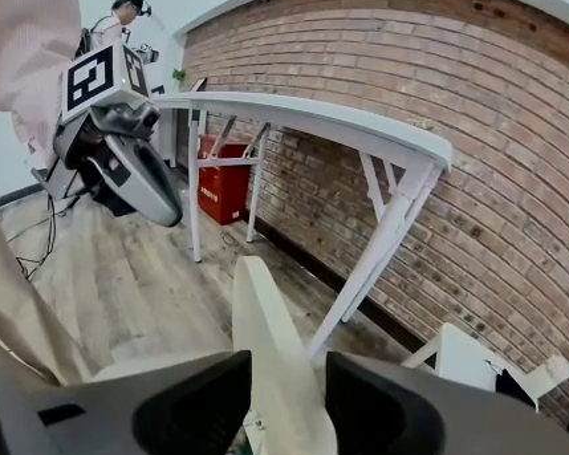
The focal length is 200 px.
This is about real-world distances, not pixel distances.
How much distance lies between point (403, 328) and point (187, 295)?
3.229ft

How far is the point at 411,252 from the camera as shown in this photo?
69.7cm

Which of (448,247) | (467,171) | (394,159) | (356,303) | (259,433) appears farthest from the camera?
(356,303)

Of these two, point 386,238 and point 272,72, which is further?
point 272,72

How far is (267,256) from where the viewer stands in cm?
113.0

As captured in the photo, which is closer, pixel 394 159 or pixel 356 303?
pixel 394 159

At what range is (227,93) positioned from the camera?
32.5 cm

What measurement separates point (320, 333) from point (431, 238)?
541 millimetres

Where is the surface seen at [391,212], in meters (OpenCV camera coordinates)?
(0.167, -0.026, 0.290)

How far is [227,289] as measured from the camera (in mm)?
864

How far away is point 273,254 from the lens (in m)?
1.162

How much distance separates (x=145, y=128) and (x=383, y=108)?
775 mm

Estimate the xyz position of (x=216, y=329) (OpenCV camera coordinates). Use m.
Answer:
(-0.265, 0.386, 0.684)

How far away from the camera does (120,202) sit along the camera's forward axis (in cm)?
19.8

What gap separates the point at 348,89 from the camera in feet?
2.392

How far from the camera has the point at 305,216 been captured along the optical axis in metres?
1.040

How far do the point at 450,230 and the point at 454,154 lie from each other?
0.260m

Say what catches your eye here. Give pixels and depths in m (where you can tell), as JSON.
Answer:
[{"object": "red box", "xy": [220, 181], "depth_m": 1.168}, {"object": "brick wall", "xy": [464, 96]}]
